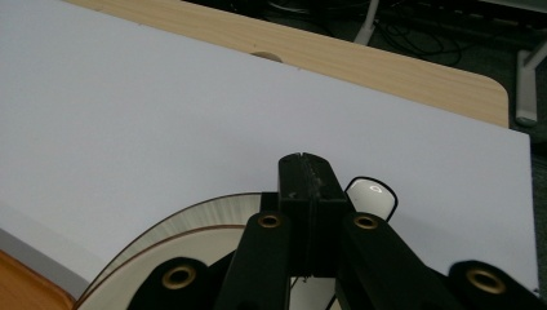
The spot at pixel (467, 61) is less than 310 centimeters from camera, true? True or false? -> true
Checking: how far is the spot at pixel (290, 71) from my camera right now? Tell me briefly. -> Maybe 27.1 centimeters.
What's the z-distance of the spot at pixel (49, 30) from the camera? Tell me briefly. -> Estimated at 32.0 centimeters.
